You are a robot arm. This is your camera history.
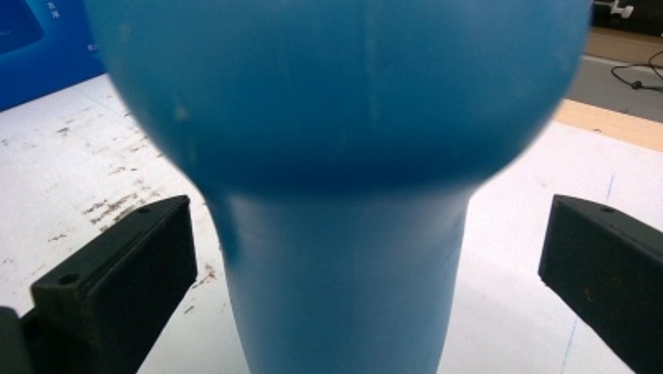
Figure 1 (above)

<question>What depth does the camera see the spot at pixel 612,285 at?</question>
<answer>3 inches</answer>
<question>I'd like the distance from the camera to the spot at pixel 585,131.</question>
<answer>11 inches</answer>
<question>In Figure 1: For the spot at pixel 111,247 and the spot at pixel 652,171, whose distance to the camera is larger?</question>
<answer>The spot at pixel 652,171</answer>
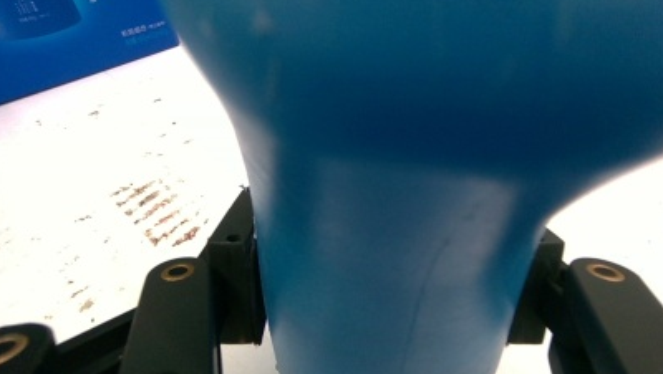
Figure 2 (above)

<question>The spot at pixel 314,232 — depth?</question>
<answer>2 inches</answer>
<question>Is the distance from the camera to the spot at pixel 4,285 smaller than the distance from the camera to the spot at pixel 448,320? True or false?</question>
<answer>False</answer>
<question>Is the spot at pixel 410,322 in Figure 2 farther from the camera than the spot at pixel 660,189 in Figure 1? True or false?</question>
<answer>False</answer>
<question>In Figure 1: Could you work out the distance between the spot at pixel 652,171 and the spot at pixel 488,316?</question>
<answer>7 inches</answer>
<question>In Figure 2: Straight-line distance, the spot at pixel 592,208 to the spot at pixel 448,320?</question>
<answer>8 inches</answer>
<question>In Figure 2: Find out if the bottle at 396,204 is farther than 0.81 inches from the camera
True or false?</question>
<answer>True</answer>
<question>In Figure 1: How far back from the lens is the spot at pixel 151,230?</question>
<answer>3 inches</answer>
